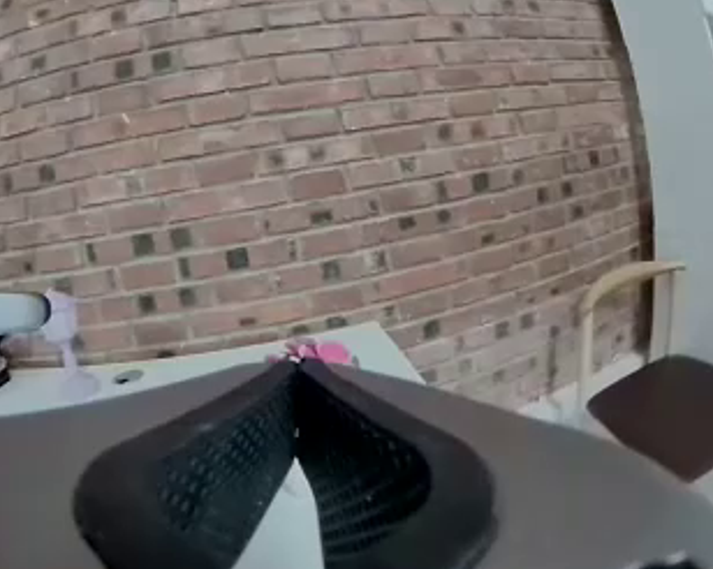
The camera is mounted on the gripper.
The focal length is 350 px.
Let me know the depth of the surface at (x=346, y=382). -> ~4.0 inches
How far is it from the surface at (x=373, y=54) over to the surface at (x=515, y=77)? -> ~13.9 inches
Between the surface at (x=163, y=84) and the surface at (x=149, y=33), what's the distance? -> ~4.6 inches
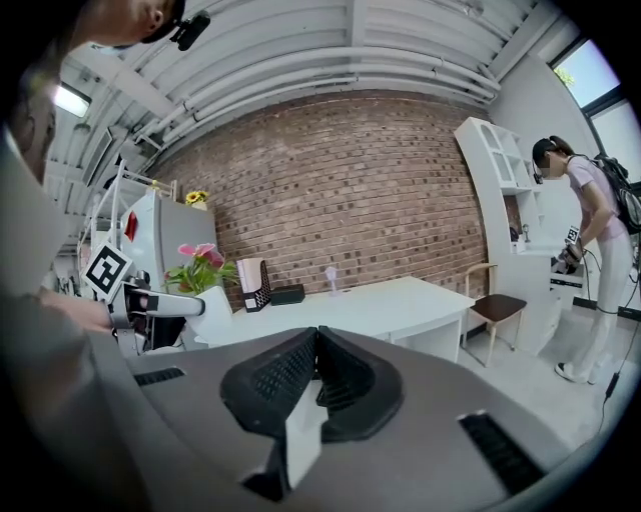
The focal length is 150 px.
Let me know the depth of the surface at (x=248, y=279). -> ~33.5 inches
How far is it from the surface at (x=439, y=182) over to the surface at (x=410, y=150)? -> ~14.1 inches
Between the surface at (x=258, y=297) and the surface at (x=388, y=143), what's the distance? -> ~59.5 inches
